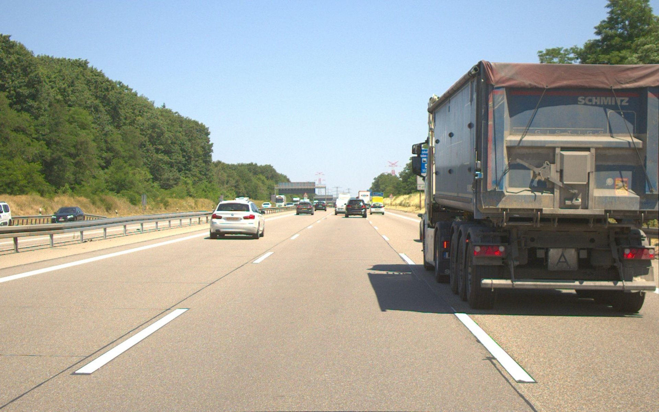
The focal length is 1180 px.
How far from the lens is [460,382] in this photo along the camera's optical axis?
32.1 feet

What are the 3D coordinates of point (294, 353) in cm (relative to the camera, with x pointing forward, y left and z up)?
(1150, 32, -147)

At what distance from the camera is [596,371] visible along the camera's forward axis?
34.9 ft

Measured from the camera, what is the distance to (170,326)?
45.0 feet

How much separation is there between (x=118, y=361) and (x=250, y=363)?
123cm

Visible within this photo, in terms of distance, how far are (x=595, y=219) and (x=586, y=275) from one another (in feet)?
3.23

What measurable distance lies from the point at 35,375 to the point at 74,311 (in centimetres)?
562

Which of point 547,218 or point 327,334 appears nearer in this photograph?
point 327,334

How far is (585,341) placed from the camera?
12616 millimetres

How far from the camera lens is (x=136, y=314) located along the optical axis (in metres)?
15.1

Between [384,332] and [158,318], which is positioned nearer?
[384,332]

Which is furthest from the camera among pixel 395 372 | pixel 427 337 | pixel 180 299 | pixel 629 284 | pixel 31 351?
pixel 180 299

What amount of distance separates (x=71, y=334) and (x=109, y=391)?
397 centimetres

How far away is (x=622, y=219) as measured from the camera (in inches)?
562

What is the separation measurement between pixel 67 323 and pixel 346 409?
20.6 ft

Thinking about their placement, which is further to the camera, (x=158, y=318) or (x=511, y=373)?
(x=158, y=318)

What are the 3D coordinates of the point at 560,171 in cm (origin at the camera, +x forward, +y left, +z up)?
(1418, -281, 36)

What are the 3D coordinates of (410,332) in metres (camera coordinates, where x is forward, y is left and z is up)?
(13.45, -0.95, -1.49)

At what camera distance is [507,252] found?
14.4 meters

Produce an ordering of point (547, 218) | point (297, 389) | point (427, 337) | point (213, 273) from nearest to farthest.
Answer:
point (297, 389)
point (427, 337)
point (547, 218)
point (213, 273)

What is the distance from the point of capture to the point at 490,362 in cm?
1102

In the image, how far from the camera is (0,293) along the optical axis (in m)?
18.1

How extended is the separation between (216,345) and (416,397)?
349cm
